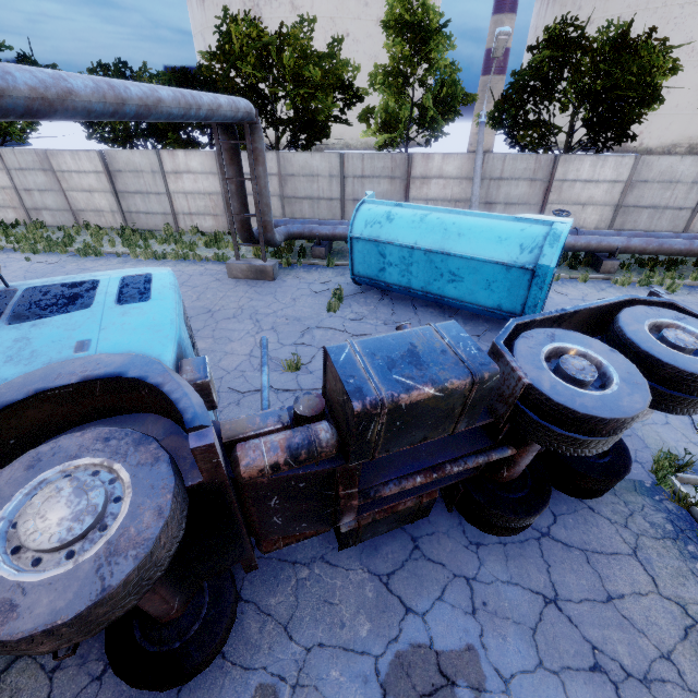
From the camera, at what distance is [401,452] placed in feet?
13.4

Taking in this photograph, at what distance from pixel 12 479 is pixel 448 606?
441 cm

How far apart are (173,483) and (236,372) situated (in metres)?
5.81

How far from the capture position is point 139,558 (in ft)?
6.56

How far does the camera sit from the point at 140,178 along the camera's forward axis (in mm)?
17000

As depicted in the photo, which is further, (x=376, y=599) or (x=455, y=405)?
(x=376, y=599)

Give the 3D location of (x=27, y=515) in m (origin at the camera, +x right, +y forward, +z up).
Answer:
(-1.93, 2.09, -1.00)

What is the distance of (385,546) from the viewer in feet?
15.4

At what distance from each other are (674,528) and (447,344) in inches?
188

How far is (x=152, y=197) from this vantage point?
17.4 meters

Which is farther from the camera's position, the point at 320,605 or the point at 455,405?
the point at 320,605

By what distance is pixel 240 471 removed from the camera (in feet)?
9.33

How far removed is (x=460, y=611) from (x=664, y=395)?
3.33 meters

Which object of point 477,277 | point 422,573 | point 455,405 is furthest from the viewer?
point 477,277

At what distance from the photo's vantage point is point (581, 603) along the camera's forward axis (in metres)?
4.13

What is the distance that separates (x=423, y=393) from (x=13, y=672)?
5.12m

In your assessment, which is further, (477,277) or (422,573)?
(477,277)

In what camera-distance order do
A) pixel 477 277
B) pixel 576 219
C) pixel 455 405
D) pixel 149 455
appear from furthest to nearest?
pixel 576 219 → pixel 477 277 → pixel 455 405 → pixel 149 455

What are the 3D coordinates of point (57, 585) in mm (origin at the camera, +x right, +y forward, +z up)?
(-1573, 1882, -1273)

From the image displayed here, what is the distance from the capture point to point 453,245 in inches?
351

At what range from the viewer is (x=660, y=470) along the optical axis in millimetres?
5461

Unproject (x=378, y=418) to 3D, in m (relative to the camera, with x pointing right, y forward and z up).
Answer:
(0.24, 2.80, -0.56)

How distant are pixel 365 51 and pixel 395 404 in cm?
8297
